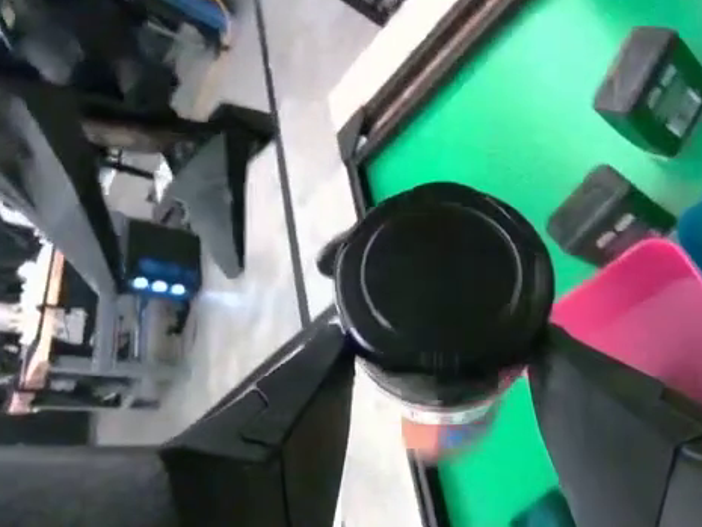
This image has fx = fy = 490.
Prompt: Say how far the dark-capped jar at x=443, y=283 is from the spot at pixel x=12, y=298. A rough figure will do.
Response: 4.4 m.

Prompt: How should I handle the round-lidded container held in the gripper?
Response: Grip its sides firmly and keep it upright

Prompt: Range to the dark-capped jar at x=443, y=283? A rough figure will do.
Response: 0.1 m.

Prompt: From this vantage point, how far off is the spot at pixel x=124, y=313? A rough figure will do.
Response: 3.9 m.

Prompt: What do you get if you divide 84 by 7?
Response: 12

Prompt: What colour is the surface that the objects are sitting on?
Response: The surface is bright green.

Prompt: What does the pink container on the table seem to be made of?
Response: Plastic, by the look of it

